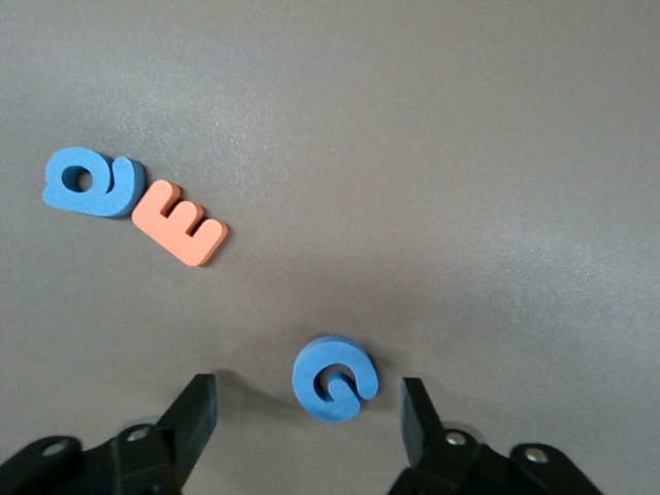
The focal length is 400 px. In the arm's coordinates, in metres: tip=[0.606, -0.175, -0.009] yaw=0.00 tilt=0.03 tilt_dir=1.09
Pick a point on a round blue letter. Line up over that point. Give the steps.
Round blue letter: pixel (335, 378)
Going straight down, the gripper lands at: (308, 402)
Gap right in the picture ≈ 0.011 m
Gap up in the picture ≈ 0.014 m
Picture right, in the arm's axes = (cos(yaw), sin(yaw)) = (cos(0.00), sin(0.00)) = (1.000, 0.000)
Picture up, in the arm's axes = (-sin(yaw), cos(yaw)) = (0.000, 1.000)
Move = gap right · picture right + gap up · picture up = 0.011 · (1.000, 0.000) + 0.014 · (0.000, 1.000) = (0.011, 0.014) m
Target = tip + move = (0.606, -0.175) + (0.011, 0.014) = (0.617, -0.161) m
Distance to move = √(0.011² + 0.014²) = 0.018 m
Already lined up (within 0.02 m)? 0.018 < 0.02, so yes
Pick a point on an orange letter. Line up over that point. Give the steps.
Orange letter: pixel (180, 222)
Going straight down, the gripper lands at: (308, 402)
Gap right in the picture ≈ -0.045 m
Gap up in the picture ≈ 0.075 m
Picture right, in the arm's axes = (cos(yaw), sin(yaw)) = (cos(0.00), sin(0.00)) = (1.000, 0.000)
Picture up, in the arm's axes = (-sin(yaw), cos(yaw)) = (0.000, 1.000)
Move = gap right · picture right + gap up · picture up = -0.045 · (1.000, 0.000) + 0.075 · (0.000, 1.000) = (-0.045, 0.075) m
Target = tip + move = (0.606, -0.175) + (-0.045, 0.075) = (0.561, -0.100) m
Distance to move = √((-0.045)² + 0.075²) = 0.087 m
Already lined up (within 0.02 m)? 0.087 ≥ 0.02, so no
